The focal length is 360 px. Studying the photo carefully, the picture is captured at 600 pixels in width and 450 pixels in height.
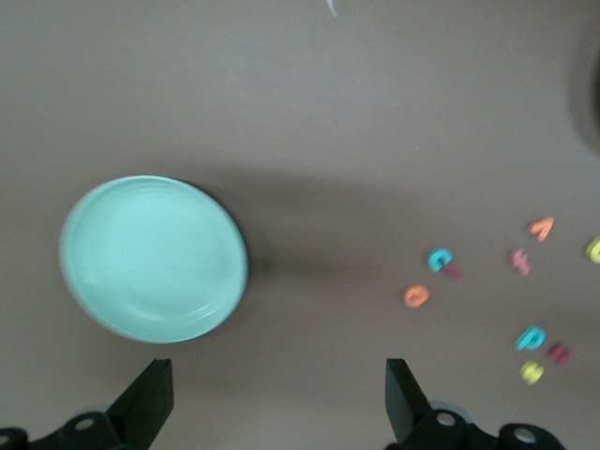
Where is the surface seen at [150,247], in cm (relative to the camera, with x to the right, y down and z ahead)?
(-17.4, 2.0, 41.4)

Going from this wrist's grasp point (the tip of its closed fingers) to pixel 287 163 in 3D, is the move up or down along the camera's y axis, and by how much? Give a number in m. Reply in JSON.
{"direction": "up", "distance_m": 0.134}

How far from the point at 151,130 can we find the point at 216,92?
0.081 metres

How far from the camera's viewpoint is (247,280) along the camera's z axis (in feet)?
1.422

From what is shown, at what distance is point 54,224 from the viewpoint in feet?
1.340

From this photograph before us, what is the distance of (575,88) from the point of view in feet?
1.264

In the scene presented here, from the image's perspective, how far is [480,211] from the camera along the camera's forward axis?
420mm

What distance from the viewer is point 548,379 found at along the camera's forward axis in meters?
0.486

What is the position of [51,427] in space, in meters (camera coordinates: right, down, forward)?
(-0.335, 0.264, 0.481)

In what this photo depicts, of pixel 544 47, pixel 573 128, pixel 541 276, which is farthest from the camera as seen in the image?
pixel 541 276

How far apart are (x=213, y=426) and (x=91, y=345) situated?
19.2 cm

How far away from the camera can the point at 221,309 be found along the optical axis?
1.383ft

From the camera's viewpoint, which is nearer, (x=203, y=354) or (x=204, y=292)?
(x=204, y=292)

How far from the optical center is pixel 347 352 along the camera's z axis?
0.464m

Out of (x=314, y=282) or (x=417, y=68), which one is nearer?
(x=417, y=68)

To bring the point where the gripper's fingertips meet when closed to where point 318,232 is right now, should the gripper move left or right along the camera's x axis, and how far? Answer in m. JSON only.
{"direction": "right", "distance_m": 0.028}

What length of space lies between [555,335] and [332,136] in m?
0.388

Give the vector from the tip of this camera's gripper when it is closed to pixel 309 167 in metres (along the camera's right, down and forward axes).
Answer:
(0.018, -0.130, 0.236)

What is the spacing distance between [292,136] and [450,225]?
21.0 centimetres

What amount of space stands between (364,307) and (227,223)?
0.642 feet

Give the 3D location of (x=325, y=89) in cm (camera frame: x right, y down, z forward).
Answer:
(2.4, -14.6, 37.8)

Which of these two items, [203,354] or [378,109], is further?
[203,354]

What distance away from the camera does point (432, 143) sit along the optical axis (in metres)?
0.397

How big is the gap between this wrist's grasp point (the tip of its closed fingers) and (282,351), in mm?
311

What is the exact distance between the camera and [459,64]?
1.232 ft

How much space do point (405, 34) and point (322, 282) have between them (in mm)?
284

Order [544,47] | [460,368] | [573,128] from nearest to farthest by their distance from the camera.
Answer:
[544,47]
[573,128]
[460,368]
